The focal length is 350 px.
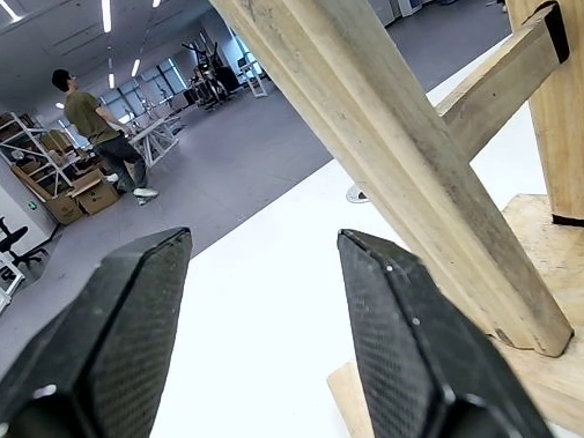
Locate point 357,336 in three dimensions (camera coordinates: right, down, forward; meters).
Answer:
(0.016, 0.029, 0.086)

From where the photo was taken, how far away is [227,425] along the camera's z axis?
23.4 centimetres

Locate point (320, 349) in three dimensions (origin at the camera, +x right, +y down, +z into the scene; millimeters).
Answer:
(21, 95, 254)

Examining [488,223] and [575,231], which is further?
[575,231]

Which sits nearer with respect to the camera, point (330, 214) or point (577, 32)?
point (577, 32)

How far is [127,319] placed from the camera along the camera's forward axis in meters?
0.062

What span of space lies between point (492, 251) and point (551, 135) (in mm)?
112

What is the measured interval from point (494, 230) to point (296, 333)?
0.605 feet

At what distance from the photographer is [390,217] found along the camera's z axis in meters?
0.149

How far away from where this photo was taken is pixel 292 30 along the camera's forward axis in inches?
3.90

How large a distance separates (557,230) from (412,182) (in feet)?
0.497

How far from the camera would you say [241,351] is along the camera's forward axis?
287 millimetres

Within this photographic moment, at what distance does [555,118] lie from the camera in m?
0.195

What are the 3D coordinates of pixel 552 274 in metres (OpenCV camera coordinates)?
(0.138, 0.030, 0.195)

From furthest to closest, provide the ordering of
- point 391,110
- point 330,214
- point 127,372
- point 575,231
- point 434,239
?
point 330,214 → point 575,231 → point 434,239 → point 391,110 → point 127,372

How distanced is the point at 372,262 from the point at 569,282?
0.549 ft

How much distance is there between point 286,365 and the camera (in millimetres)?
256

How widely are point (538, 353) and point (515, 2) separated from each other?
173 mm

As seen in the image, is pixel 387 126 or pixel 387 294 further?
pixel 387 126

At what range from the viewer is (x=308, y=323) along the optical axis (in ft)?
0.922

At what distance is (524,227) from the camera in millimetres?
231

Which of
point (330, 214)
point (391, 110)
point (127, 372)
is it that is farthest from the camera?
point (330, 214)

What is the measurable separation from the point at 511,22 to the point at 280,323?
0.252 meters
